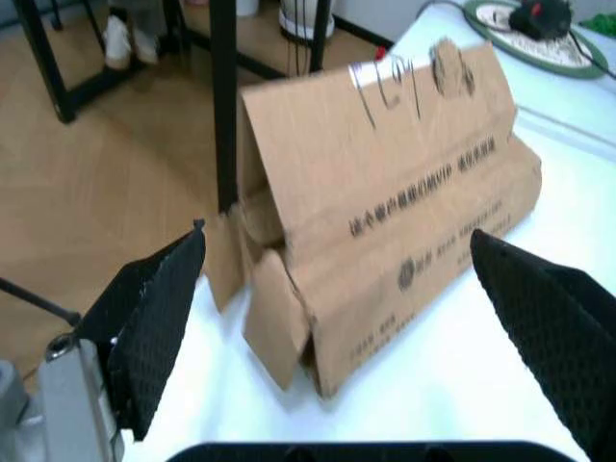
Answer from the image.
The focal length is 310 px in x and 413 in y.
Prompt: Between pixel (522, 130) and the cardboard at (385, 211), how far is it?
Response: Looks like 24.1 cm.

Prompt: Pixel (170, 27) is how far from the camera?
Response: Approximately 176.8 cm.

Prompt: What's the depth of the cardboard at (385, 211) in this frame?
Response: 15.0 cm, roughly.

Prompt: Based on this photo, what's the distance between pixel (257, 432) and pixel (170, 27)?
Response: Best guess: 203.1 cm.

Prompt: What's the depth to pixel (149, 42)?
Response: Somewhere near 152.0 cm.

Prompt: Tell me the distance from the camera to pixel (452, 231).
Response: About 16.8 cm.

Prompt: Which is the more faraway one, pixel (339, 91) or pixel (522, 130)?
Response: I think pixel (522, 130).

